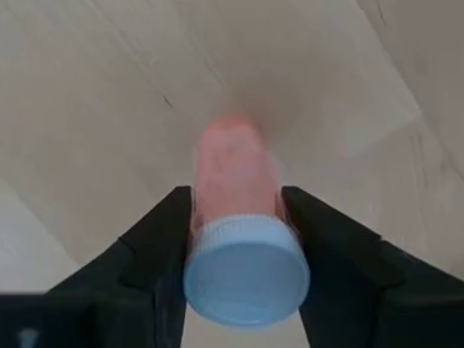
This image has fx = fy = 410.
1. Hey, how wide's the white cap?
About 23 mm.
